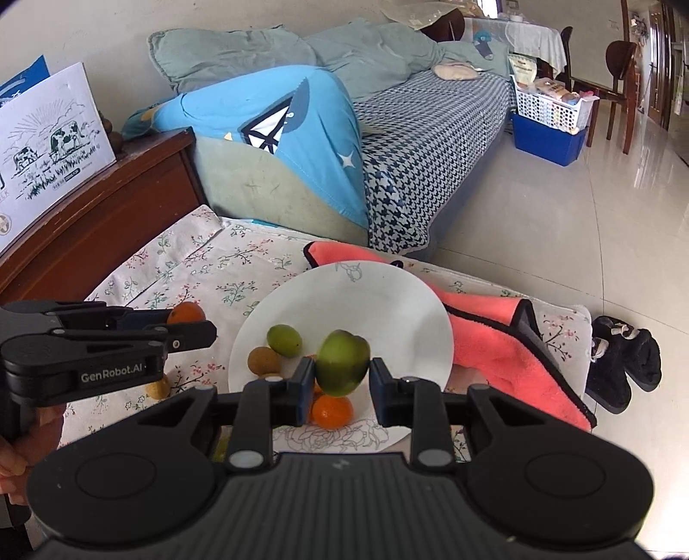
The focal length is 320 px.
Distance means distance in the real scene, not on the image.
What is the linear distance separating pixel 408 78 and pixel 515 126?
2.014ft

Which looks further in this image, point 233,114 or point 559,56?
point 559,56

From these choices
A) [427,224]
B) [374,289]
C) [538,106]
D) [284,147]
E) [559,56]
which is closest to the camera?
[374,289]

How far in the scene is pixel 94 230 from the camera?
375mm

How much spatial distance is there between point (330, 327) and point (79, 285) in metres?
0.40

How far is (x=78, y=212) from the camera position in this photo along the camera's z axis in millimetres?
334

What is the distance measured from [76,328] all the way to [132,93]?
779 mm

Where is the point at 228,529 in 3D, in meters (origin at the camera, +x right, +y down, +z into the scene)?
(-0.017, 0.037, 0.037)

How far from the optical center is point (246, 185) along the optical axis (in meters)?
0.47

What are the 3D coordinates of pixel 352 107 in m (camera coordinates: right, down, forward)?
(0.016, -0.224, 0.348)

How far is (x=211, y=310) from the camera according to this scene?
369 millimetres

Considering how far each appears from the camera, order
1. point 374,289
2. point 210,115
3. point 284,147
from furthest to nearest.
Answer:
point 210,115
point 284,147
point 374,289

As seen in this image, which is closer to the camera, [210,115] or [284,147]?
[284,147]

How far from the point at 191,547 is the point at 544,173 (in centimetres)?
159.4

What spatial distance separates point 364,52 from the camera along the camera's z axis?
3.221 ft

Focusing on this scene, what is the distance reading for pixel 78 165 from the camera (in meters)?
0.35

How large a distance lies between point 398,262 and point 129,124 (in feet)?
2.37

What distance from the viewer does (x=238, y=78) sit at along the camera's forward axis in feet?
1.21

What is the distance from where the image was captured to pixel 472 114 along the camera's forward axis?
2.782ft

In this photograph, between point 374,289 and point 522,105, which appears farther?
point 522,105

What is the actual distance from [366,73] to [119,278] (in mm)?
1040

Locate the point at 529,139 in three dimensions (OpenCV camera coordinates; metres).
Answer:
(0.962, -0.765, 1.290)

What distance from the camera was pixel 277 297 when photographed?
336mm
